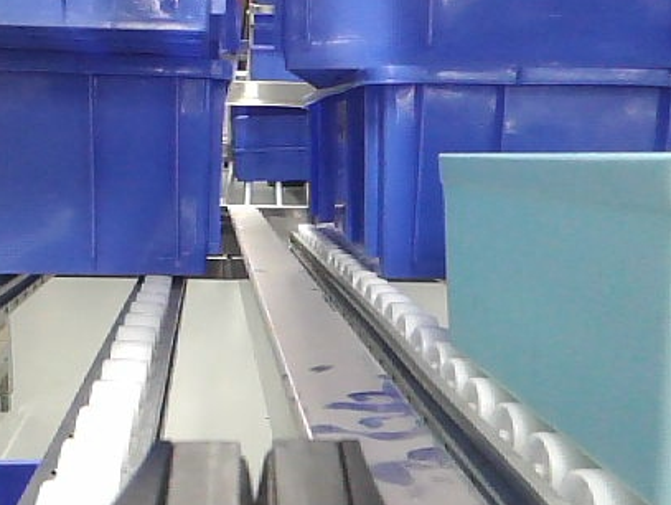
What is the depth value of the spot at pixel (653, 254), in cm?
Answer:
26.0 centimetres
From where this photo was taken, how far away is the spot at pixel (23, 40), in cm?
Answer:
56.4 centimetres
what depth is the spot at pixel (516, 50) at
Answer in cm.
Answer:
66.2 centimetres
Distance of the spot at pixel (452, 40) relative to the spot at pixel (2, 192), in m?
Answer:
0.372 metres
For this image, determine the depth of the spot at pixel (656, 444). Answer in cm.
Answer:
25.3 centimetres
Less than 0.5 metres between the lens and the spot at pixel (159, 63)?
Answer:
no
